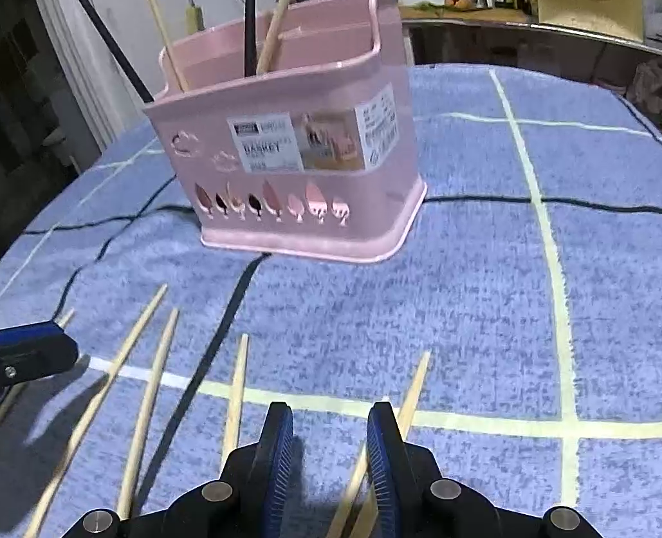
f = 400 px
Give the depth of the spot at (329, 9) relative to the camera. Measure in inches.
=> 8 in.
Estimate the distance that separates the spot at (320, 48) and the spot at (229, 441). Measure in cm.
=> 20 cm.
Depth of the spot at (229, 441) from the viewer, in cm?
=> 15 cm.
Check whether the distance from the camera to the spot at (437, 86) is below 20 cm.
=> Nope.
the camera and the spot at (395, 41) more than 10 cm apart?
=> Yep.
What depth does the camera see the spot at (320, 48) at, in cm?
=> 19 cm.
